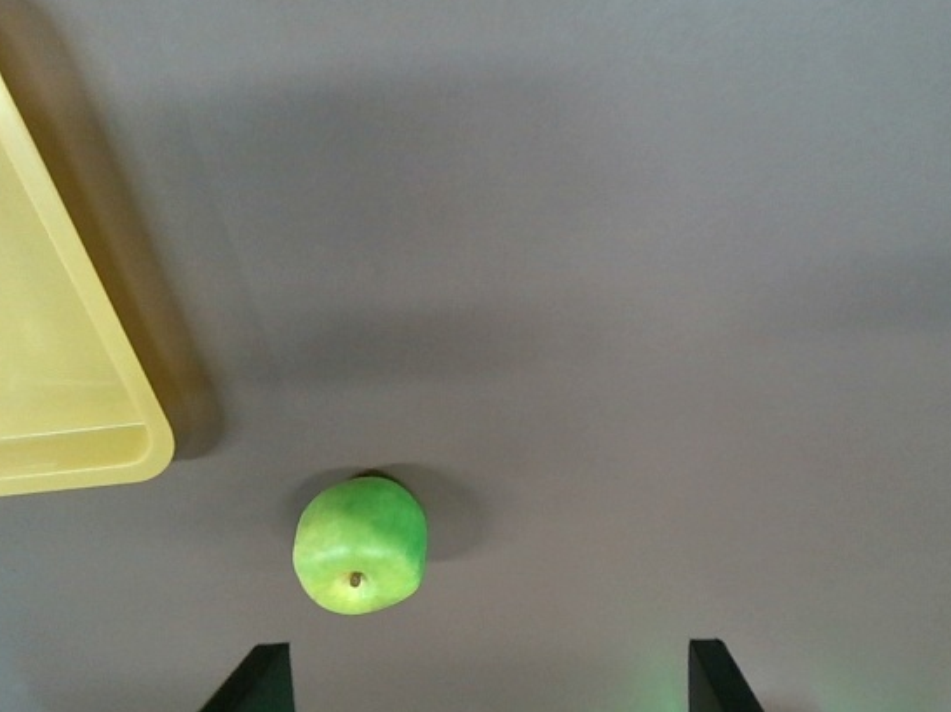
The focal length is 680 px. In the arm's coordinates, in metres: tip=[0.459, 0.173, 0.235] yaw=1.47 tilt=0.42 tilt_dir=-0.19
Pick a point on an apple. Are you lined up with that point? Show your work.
Apple: at (359, 554)
Spot straight below the gripper: (527, 294)
Gap right in the image ≈ -0.094 m
Gap up in the image ≈ -0.130 m
Image right, in the arm's axes = (cos(yaw), sin(yaw)) = (cos(1.47), sin(1.47)) = (0.101, 0.995)
Image up, in the arm's axes = (-sin(yaw), cos(yaw)) = (-0.995, 0.101)
Move = gap right × image right + gap up × image up = -0.094 × (0.101, 0.995) + (-0.130) × (-0.995, 0.101) = (0.120, -0.107) m
Goal = tip + move = (0.459, 0.173) + (0.120, -0.107) = (0.579, 0.066) m
Distance to move = √(0.120² + (-0.107)²) = 0.161 m
Lined up (within 0.02 m)? 0.161 ≥ 0.02, so no
